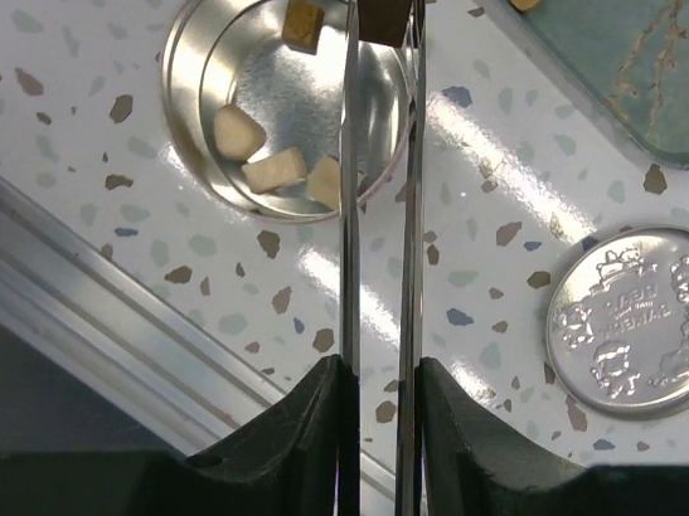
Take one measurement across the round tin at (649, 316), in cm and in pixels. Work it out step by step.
Actual span ≈ 13.5 cm
Edges: (649, 228), (649, 415)
Apparent span = 415 - 228 = 187 px
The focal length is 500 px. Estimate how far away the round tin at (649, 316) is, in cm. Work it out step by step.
Depth = focal length · actual span / apparent span = 500 · 13.5 / 187 = 36.1 cm
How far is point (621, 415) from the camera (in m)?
0.36
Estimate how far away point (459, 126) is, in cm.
31.8
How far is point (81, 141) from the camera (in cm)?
32.6
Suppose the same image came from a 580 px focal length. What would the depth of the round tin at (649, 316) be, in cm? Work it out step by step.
Depth = focal length · actual span / apparent span = 580 · 13.5 / 187 = 41.9 cm
